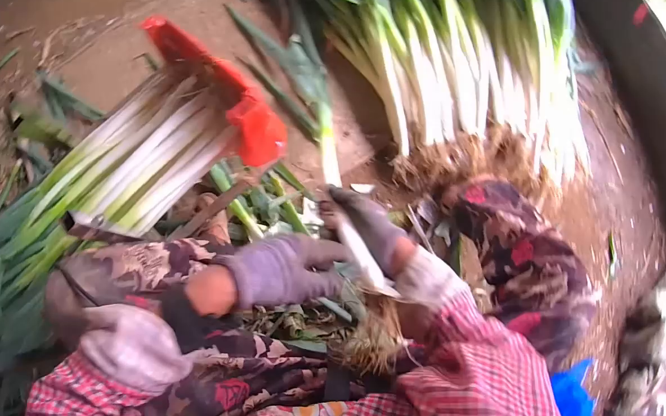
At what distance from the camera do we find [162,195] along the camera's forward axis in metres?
0.53

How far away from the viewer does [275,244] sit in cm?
30.6

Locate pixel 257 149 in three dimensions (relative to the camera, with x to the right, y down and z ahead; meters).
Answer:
(-0.116, -0.093, 0.533)

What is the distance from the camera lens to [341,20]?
80.8 centimetres

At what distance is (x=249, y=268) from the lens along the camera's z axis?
273mm

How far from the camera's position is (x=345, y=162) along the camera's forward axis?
826 mm

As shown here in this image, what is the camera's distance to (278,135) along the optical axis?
0.53 metres

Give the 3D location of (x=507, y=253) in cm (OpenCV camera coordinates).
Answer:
(31.1, 7.3, 55.1)

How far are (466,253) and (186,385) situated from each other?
2.243 ft

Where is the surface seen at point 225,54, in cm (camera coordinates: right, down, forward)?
(-30.0, -46.7, 92.9)

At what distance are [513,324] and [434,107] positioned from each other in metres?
0.51

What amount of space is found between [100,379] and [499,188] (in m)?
0.71

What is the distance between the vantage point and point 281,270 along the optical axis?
0.29 meters

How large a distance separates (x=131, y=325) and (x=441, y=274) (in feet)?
1.08

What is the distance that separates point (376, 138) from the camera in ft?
2.67

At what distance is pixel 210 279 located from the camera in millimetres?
261

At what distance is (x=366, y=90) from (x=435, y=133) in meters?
0.20
